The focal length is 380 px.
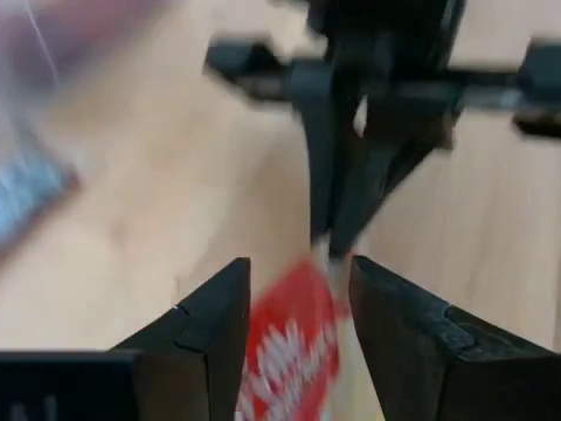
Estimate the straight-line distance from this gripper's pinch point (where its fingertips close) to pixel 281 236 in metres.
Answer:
0.113

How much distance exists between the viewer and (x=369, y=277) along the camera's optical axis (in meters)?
0.091

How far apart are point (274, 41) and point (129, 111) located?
0.134m

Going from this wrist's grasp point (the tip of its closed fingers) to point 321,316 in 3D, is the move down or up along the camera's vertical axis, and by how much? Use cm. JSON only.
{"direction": "down", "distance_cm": 2.5}

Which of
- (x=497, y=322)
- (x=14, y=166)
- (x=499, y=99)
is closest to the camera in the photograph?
(x=499, y=99)

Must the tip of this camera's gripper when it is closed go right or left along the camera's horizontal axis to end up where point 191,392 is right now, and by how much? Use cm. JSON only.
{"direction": "left", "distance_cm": 1.8}

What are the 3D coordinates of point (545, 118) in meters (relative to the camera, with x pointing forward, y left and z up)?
(0.169, -0.116, 0.040)

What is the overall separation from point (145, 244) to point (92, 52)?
0.570 feet

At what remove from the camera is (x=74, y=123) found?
0.262 meters

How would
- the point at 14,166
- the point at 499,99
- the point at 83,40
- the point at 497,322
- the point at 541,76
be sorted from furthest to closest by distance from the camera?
1. the point at 83,40
2. the point at 14,166
3. the point at 497,322
4. the point at 499,99
5. the point at 541,76

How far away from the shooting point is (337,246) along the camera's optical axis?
173mm

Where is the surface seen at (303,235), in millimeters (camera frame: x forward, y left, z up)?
(224, -13, -15)

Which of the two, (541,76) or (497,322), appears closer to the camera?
(541,76)

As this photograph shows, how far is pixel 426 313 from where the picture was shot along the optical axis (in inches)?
2.79

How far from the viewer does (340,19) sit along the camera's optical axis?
166 mm

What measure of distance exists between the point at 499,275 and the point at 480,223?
0.109 ft

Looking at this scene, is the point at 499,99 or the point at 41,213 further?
the point at 41,213

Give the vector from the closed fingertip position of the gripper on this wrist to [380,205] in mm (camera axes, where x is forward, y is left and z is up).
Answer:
(71, -41, 23)

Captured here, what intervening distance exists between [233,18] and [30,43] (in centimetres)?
16.5

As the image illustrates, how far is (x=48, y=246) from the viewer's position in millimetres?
213

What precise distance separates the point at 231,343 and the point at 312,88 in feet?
0.409

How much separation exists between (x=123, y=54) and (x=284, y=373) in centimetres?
27.7

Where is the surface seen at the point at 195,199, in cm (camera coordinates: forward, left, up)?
(23.3, 5.3, 0.7)

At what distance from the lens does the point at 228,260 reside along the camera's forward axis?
8.41 inches

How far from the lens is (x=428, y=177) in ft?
0.820

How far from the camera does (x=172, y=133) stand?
26.0cm
